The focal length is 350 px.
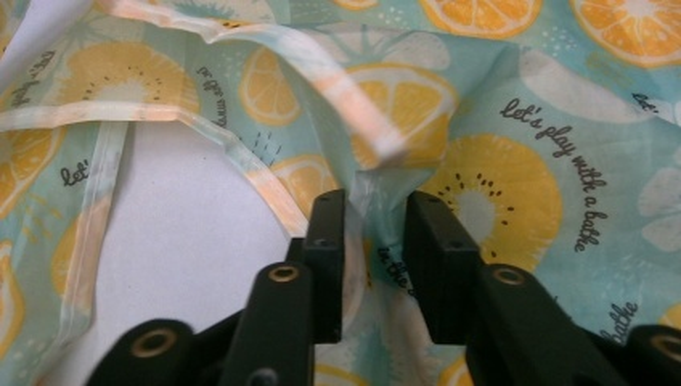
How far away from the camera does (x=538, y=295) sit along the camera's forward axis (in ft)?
0.20

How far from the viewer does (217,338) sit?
6.3 cm

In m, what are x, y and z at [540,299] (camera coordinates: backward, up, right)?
(-0.060, -0.019, 0.035)

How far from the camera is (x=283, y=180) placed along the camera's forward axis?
0.14 m

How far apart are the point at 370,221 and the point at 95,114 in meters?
0.11

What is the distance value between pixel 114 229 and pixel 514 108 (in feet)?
0.54

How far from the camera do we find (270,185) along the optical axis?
13.6 centimetres

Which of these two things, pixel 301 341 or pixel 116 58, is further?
pixel 116 58

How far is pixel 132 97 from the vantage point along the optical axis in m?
0.14

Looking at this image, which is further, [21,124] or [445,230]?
[21,124]

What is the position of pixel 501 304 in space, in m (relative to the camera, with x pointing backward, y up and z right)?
(-0.059, -0.019, 0.028)

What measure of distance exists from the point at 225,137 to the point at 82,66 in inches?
2.30

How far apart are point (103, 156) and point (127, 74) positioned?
36 mm

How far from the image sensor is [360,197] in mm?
100

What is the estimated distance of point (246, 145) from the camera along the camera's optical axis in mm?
141

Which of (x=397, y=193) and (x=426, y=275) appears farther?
(x=397, y=193)

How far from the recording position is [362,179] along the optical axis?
0.10 meters

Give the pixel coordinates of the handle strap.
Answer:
[161, 116]
